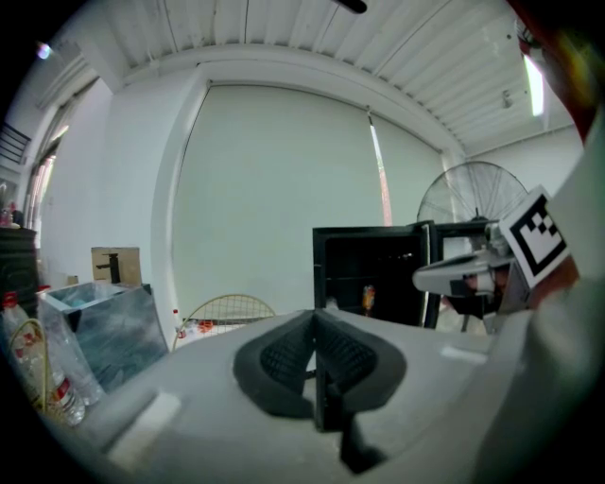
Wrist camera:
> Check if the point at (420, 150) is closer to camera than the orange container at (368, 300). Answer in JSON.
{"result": false}
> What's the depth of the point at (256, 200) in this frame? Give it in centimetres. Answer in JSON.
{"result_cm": 95.1}
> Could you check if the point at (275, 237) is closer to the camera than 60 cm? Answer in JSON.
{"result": false}
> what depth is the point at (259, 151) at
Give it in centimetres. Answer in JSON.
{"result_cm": 96.4}
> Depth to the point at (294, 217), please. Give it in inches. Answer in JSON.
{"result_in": 40.1}
